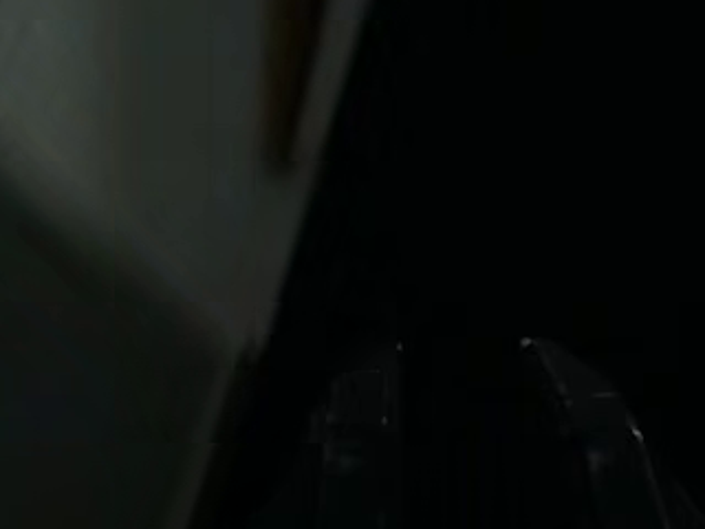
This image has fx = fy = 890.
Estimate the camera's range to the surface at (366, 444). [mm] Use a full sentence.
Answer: The camera is separated from the surface at (366, 444) by 79 mm.
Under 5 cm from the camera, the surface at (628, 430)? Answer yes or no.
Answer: no
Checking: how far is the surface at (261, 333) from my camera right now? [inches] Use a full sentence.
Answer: Relative to the camera, the surface at (261, 333) sits at a depth of 29.4 in.
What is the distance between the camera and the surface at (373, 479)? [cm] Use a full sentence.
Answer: The depth of the surface at (373, 479) is 7.5 cm.
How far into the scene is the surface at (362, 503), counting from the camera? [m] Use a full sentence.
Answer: In camera coordinates, the surface at (362, 503) has a depth of 0.073 m.
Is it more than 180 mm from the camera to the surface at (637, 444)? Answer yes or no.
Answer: no
